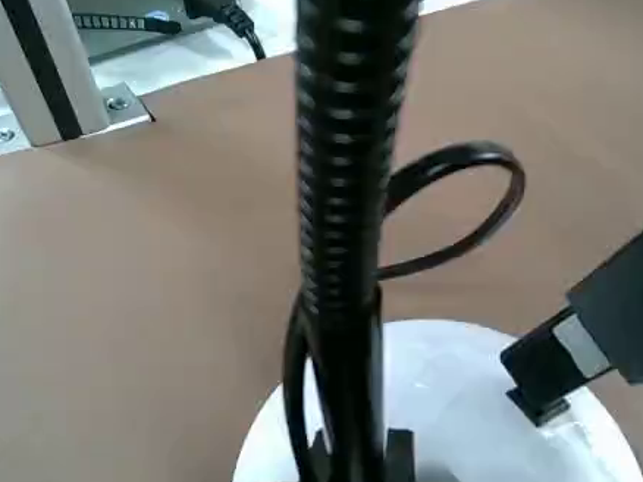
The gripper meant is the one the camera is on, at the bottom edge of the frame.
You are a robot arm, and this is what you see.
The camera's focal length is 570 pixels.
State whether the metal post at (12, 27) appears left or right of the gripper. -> left
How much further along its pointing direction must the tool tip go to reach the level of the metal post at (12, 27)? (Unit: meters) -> 0.122 meters
